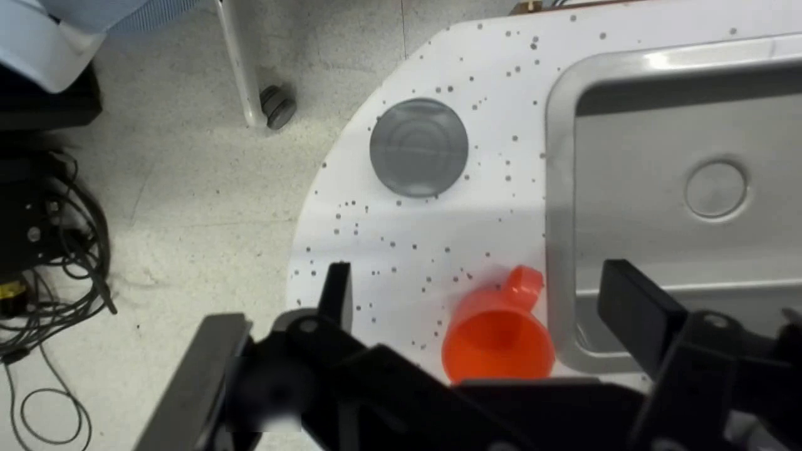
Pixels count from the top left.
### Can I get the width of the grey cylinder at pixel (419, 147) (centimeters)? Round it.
The grey cylinder at pixel (419, 147) has a width of 5 centimeters.

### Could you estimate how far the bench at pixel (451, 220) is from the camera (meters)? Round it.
The depth of the bench at pixel (451, 220) is 0.27 meters.

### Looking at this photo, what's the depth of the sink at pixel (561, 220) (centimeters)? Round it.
Looking through the camera, the sink at pixel (561, 220) is about 25 centimeters away.

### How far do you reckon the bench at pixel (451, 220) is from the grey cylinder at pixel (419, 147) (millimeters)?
The direct distance between the bench at pixel (451, 220) and the grey cylinder at pixel (419, 147) works out to 46 millimeters.

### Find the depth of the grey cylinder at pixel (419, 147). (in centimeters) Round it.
The z-distance from the camera to the grey cylinder at pixel (419, 147) is 25 centimeters.

